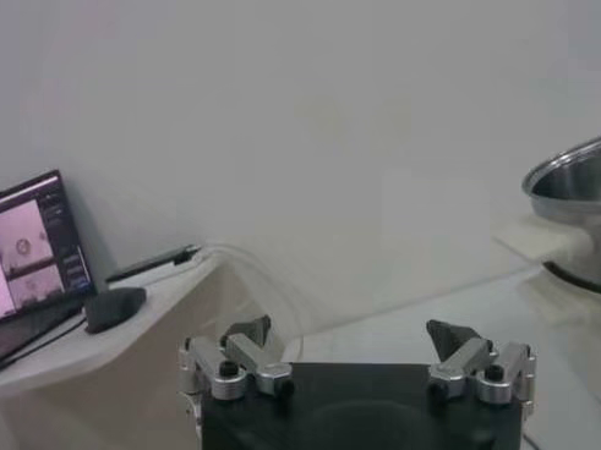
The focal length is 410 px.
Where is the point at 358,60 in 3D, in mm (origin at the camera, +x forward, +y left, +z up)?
(661, -96, 270)

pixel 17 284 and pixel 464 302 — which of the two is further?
pixel 17 284

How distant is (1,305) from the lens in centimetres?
85.6

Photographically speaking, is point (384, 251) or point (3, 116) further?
point (3, 116)

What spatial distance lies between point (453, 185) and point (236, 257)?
1.371 ft

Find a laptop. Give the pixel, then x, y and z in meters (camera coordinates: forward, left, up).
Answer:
[7, 252], at (0.848, 0.581, -0.055)

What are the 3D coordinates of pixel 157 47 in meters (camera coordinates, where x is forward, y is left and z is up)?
(0.732, 0.249, 0.312)

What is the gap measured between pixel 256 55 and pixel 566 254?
1.910 feet

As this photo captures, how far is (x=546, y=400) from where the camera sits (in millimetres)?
389

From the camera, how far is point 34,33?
777 millimetres

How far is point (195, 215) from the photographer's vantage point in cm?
78.4

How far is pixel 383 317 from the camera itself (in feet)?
2.360

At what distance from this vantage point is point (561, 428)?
351 millimetres

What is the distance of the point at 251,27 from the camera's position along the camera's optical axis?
2.259ft

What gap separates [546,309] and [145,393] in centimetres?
83.6

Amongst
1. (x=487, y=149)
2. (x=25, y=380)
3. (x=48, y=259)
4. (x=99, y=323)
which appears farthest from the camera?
(x=48, y=259)

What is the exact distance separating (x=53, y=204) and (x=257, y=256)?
410mm

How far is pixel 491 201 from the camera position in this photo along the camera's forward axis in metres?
0.660
